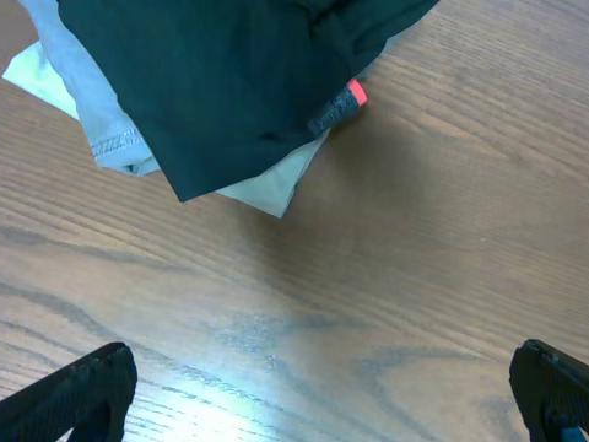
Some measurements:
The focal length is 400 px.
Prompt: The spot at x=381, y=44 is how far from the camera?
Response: Roughly 27.2 centimeters from the viewpoint.

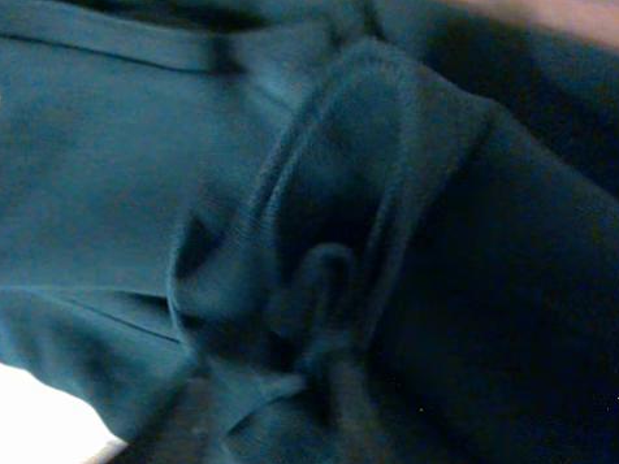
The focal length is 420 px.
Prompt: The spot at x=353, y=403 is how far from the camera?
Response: Roughly 7.8 centimeters from the viewpoint.

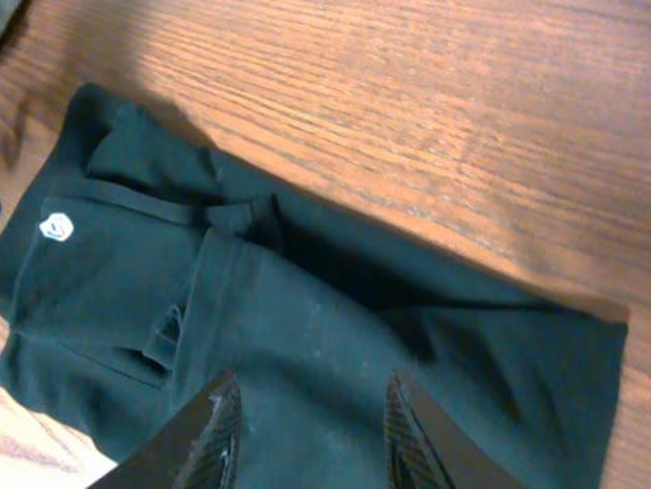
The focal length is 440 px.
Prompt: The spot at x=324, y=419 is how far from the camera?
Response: Roughly 21.6 centimeters from the viewpoint.

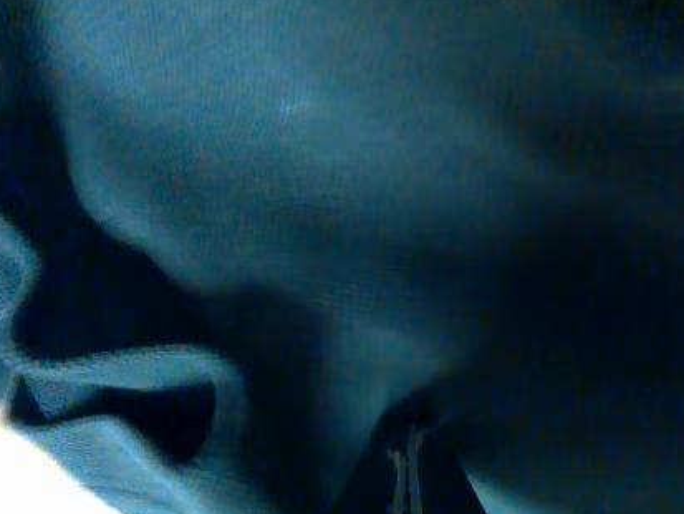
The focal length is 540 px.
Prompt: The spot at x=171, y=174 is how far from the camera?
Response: Roughly 12.0 centimeters from the viewpoint.

